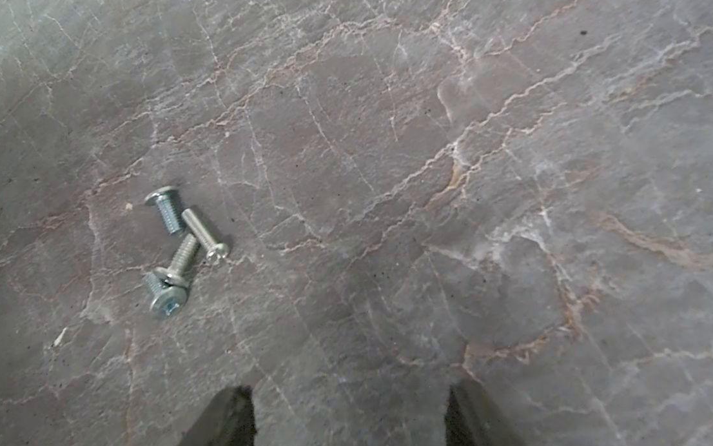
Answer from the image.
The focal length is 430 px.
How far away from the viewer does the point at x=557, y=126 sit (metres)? 0.133 m
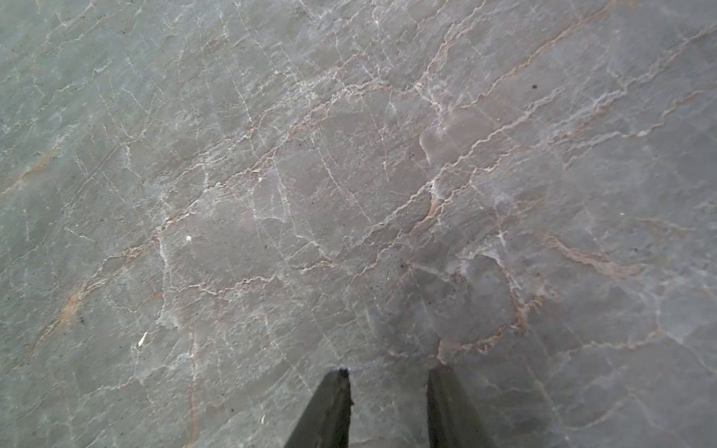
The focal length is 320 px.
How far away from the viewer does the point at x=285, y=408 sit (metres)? 0.132 m
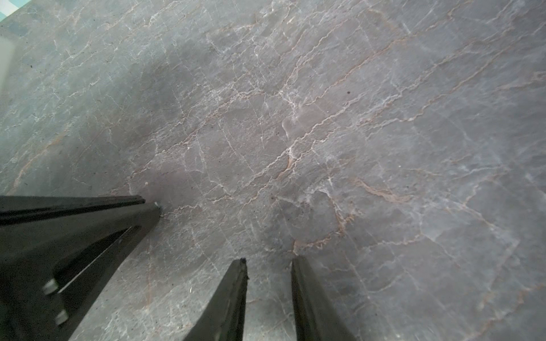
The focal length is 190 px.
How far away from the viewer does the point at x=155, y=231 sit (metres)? 0.145 m
